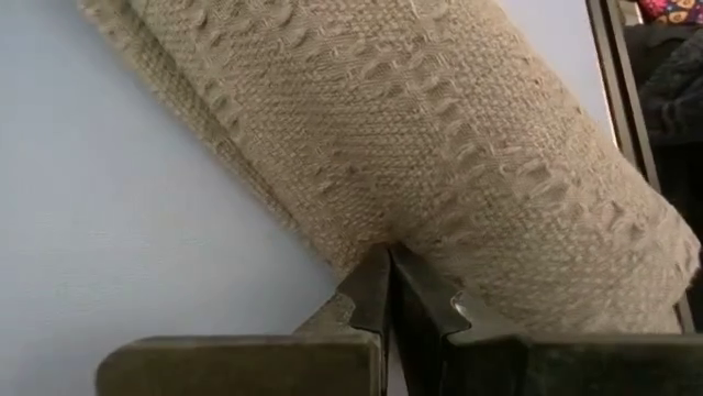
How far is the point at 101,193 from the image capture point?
9.8 centimetres

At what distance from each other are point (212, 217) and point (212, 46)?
0.048 meters

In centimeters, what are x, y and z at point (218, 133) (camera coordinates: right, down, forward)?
(-4.1, -2.0, 10.6)

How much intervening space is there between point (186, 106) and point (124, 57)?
0.071 ft

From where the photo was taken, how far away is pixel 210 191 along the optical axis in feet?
0.348

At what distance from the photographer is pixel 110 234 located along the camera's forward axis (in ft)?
0.315

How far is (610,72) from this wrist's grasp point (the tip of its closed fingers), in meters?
0.155

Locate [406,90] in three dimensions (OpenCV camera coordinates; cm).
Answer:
(1.4, -2.9, 9.3)

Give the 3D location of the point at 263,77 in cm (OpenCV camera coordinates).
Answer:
(-2.5, -3.5, 9.9)

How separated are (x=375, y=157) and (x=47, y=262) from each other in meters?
0.090

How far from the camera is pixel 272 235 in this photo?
0.109 m

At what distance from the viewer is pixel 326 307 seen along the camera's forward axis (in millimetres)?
68

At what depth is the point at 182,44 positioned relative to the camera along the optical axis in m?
0.099

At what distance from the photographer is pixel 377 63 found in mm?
93

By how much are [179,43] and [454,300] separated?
98 mm

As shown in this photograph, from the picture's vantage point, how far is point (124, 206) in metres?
0.099

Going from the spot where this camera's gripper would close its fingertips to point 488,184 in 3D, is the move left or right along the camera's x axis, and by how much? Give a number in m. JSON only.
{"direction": "right", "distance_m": 0.024}

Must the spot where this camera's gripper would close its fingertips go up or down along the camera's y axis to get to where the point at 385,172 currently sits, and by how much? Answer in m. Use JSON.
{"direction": "up", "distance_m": 0.027}

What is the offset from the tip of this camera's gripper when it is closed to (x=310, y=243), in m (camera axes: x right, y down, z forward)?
(-0.024, -0.006, 0.001)

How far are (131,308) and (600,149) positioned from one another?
5.29 inches

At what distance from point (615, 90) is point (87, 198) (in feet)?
0.723

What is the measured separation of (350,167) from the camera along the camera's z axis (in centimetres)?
10.2
